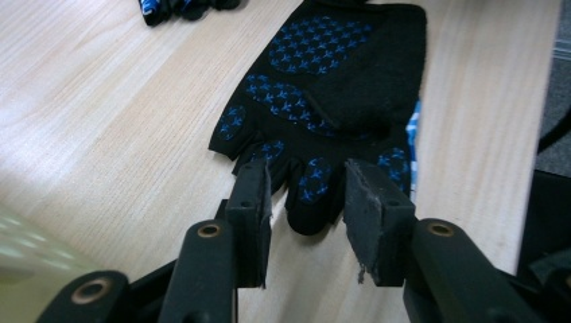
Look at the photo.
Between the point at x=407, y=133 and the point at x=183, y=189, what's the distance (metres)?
About 0.099 m

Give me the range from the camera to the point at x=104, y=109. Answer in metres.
About 0.162 m

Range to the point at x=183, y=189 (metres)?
About 0.132 m

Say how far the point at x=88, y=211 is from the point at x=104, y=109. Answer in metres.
About 0.061 m

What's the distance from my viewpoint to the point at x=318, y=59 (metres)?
About 0.144 m

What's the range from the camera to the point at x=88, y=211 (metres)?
About 0.132 m

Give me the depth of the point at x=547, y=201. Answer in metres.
About 0.197 m

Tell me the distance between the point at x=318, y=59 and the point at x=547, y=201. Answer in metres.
About 0.187 m

